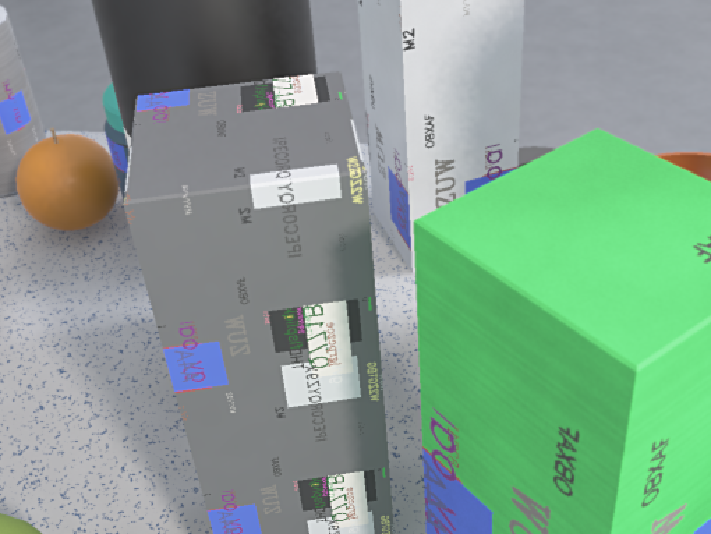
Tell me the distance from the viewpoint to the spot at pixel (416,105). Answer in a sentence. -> Its depth is about 50.0 cm.
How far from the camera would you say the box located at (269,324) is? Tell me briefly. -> Maybe 30.7 cm.
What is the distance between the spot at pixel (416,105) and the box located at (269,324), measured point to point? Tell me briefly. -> Somewhere around 22.7 cm.
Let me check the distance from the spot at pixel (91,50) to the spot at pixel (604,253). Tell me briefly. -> 260.5 cm
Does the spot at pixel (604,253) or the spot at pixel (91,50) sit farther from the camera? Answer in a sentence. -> The spot at pixel (91,50) is farther.
